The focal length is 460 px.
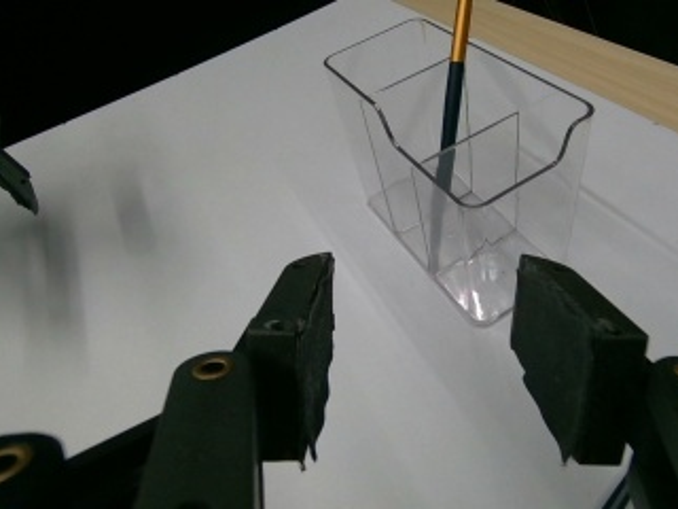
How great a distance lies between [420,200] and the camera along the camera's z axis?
210mm

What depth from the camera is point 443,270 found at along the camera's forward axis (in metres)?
0.233

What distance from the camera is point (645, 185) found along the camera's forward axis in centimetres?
26.3

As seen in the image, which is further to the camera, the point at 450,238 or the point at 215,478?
the point at 450,238

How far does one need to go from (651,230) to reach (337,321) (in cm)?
18.2

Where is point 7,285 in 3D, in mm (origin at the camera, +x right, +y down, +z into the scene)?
(-246, 23, 364)

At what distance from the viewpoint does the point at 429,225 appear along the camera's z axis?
0.217 meters

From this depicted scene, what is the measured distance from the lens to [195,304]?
0.980 feet

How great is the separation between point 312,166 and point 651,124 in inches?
9.54

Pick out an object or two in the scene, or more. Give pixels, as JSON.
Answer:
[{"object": "clear organizer", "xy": [460, 168]}, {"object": "clear holder", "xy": [465, 200]}]

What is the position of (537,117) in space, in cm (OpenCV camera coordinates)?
(8.8, -6.0, 19.6)

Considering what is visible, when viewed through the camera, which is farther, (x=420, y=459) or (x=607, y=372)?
(x=420, y=459)

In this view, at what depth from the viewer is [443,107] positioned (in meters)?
0.227

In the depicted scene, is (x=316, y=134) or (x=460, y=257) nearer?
(x=460, y=257)

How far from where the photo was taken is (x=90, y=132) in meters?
0.490

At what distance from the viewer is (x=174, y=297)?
1.011 ft

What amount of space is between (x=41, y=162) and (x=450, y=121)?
42.4 cm

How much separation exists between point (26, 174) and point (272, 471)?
22.4 centimetres
